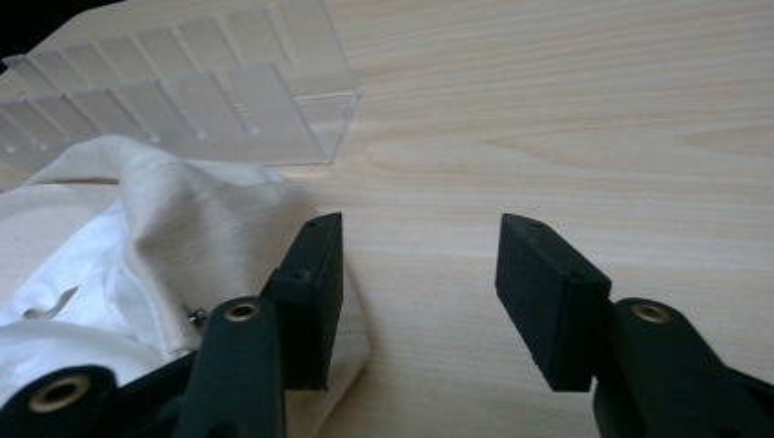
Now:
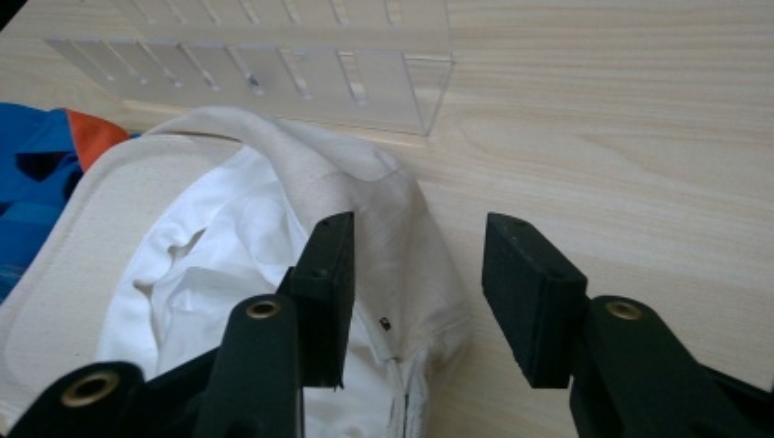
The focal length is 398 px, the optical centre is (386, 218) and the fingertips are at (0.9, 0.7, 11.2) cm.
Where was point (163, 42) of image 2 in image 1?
[49, 96]
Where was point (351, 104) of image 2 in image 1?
[245, 136]
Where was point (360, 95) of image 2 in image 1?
[248, 120]
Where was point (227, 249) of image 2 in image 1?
[98, 305]
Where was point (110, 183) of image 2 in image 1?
out of view
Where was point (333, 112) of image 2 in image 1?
[231, 149]
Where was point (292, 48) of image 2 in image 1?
[170, 78]
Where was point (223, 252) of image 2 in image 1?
[95, 310]
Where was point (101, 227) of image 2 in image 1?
out of view
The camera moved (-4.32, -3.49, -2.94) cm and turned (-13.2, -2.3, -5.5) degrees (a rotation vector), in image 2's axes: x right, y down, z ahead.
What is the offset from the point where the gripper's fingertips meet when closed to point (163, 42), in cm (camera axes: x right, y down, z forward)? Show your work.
In image 1: (49, 96)
Lens distortion: small
With the camera's turn undone = (49, 96) rotated by (13.2, 2.3, 5.5) degrees = (58, -43)
Shift in x = 58 − 163 = -105 px
Pixels from centre = 58 − 386 = -328 px
Depth = (focal length × move right − pixels from centre × move ahead) / shift = (398 × (-4.32) − (-328) × (-2.94)) / (-105) = (-1719.36 − 964.32) / (-105) = -2683.68 / (-105) = 25.6 cm
Right of the camera ≈ -14.5 cm
Down from the camera ≈ -11.4 cm
From the fingertips = (right, down, depth) − fingertips = (-14.5, -11.4, 25.6) − (0.9, 0.7, 11.2) = (-15.4, -12.1, 14.4) cm
Between the fingers? no
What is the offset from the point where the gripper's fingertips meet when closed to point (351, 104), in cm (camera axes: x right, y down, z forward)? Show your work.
In image 1: (245, 136)
Lens distortion: small
With the camera's turn undone = (245, 136) rotated by (13.2, 2.3, 5.5) degrees = (266, 22)
Shift in x = 266 − 351 = -85 px
Pixels from centre = 266 − 386 = -120 px
Depth = (focal length × move right − pixels from centre × move ahead) / shift = (398 × (-4.32) − (-120) × (-2.94)) / (-85) = (-1719.36 − 352.8) / (-85) = -2072.16 / (-85) = 24.4 cm
Right of the camera = (x − centre x) × depth / focal length = (351 − 386) × 24.4 / 398 = -2.1 cm
Down from the camera = (y − centre y) × depth / focal length = (104 − 218) × 24.4 / 398 = -7.0 cm
From the fingertips = (right, down, depth) − fingertips = (-2.1, -7.0, 24.4) − (0.9, 0.7, 11.2) = (-3.0, -7.7, 13.2) cm
Between the fingers? no
